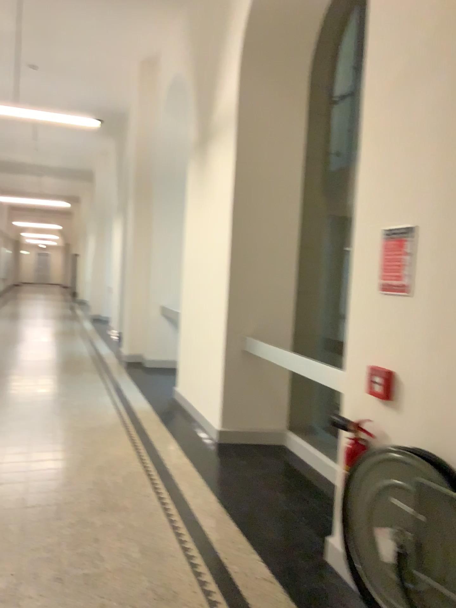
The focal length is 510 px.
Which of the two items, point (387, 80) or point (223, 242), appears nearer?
point (387, 80)

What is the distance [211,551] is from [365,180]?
2.09 meters

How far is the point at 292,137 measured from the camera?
439cm

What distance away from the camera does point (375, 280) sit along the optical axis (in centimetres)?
244

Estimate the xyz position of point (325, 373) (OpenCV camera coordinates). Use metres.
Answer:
(0.61, 0.44, 3.20)

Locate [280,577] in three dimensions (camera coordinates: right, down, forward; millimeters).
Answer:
(254, 1364, 2525)

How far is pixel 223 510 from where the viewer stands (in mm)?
3209

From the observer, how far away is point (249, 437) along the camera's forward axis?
4.55 m

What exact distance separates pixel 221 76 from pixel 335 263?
6.59 feet

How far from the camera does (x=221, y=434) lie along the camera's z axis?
4586 millimetres

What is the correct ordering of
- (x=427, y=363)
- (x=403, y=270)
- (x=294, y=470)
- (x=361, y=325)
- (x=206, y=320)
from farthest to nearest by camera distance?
(x=206, y=320)
(x=294, y=470)
(x=361, y=325)
(x=403, y=270)
(x=427, y=363)

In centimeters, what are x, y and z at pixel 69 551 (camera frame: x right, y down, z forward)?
(-84, 131, 268)

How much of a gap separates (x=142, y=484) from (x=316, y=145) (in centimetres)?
310

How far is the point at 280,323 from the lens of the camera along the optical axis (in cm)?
447

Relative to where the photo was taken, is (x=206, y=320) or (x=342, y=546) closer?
(x=342, y=546)

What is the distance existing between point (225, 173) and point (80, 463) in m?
2.68

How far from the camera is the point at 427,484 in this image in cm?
187

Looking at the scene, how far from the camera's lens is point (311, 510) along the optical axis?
324cm

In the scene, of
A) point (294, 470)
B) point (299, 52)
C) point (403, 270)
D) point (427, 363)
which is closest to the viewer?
point (427, 363)

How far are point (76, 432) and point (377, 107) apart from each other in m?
3.65

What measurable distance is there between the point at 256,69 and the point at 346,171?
48.1 inches

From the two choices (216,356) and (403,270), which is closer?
(403,270)

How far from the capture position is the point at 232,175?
14.4ft
